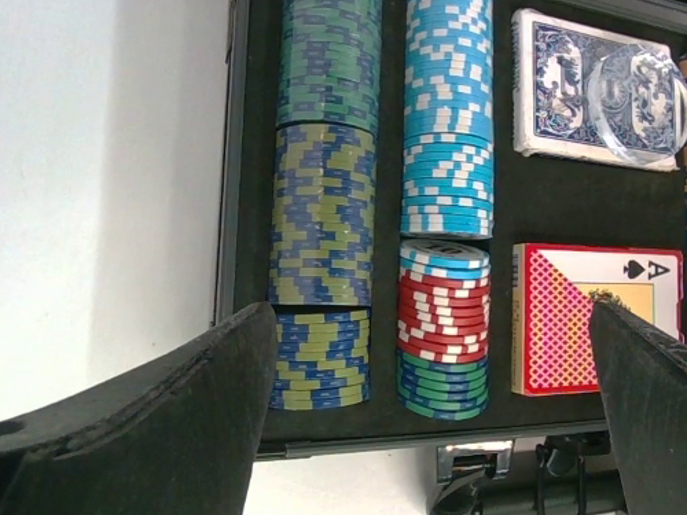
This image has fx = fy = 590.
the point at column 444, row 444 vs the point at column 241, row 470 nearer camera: the point at column 241, row 470
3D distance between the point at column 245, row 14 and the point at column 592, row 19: 0.165 m
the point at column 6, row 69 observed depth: 0.257 m
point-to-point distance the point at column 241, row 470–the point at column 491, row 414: 0.147 m
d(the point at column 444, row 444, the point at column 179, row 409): 0.163 m
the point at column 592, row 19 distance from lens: 0.271 m
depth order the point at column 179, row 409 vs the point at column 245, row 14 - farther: the point at column 245, row 14
